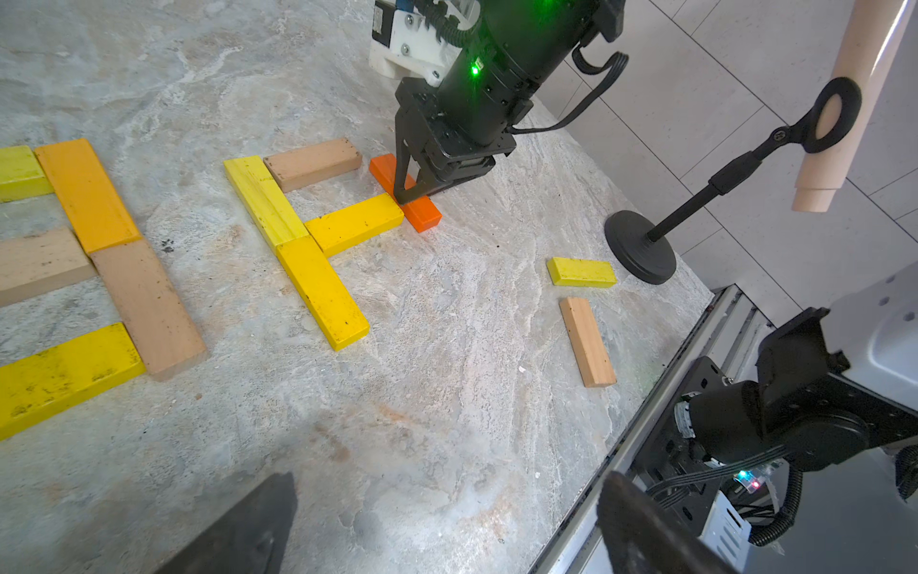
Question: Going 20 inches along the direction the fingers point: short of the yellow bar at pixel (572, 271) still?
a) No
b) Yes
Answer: a) No

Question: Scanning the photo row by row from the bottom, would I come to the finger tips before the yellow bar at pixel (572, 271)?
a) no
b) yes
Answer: b) yes

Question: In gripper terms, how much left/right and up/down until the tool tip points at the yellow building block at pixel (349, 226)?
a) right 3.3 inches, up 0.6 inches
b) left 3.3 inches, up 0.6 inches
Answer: b) left 3.3 inches, up 0.6 inches

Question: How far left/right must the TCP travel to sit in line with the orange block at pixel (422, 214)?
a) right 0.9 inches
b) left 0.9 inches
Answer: b) left 0.9 inches

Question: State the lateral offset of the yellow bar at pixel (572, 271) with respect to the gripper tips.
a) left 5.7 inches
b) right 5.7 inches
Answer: b) right 5.7 inches

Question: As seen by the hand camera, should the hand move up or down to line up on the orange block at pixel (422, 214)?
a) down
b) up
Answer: b) up

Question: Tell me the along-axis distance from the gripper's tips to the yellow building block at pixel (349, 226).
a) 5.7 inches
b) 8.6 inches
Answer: b) 8.6 inches

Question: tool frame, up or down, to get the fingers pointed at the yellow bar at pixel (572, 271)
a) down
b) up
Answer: a) down

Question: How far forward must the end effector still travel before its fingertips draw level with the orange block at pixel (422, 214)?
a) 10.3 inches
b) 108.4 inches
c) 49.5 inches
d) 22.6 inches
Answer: a) 10.3 inches

